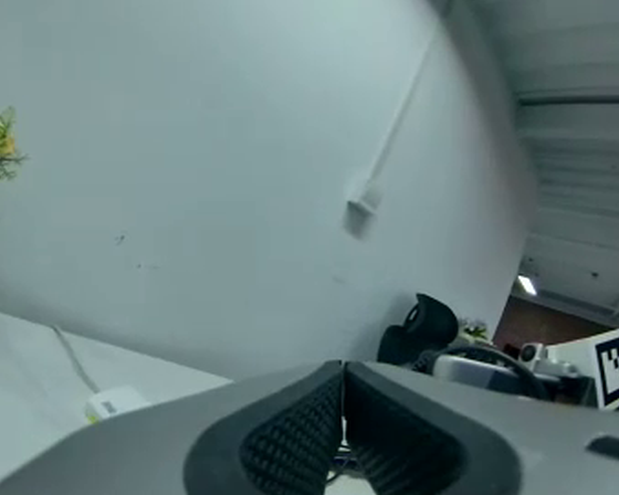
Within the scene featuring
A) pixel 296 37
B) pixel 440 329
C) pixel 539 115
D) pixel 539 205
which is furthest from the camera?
pixel 539 205

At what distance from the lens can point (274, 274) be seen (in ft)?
2.336

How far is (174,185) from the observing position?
1.767ft

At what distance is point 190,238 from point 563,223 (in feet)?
10.838

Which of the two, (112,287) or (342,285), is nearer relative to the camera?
(112,287)

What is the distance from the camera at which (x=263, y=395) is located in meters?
0.087

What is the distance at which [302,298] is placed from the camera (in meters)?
0.775

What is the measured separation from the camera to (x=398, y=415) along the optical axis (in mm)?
76

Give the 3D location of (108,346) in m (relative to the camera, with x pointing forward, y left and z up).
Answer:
(0.503, 0.416, -0.206)

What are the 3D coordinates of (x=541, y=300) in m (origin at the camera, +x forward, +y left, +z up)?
(3.434, -3.591, -0.906)

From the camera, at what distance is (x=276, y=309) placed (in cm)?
73.8

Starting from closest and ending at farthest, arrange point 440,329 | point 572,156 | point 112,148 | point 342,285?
point 112,148 < point 342,285 < point 440,329 < point 572,156

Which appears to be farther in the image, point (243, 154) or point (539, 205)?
point (539, 205)

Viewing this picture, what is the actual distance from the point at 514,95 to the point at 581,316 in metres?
3.895

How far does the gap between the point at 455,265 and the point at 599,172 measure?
1.662m

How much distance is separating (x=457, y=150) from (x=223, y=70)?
3.213ft

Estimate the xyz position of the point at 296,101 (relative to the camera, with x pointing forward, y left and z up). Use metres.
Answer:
(0.628, 0.038, 0.360)

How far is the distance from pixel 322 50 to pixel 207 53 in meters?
0.303

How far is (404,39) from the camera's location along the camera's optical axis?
0.752 meters

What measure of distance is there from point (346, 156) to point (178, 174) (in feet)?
1.445

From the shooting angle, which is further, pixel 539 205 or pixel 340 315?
pixel 539 205

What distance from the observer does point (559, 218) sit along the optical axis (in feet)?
7.205

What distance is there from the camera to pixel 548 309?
3.399m
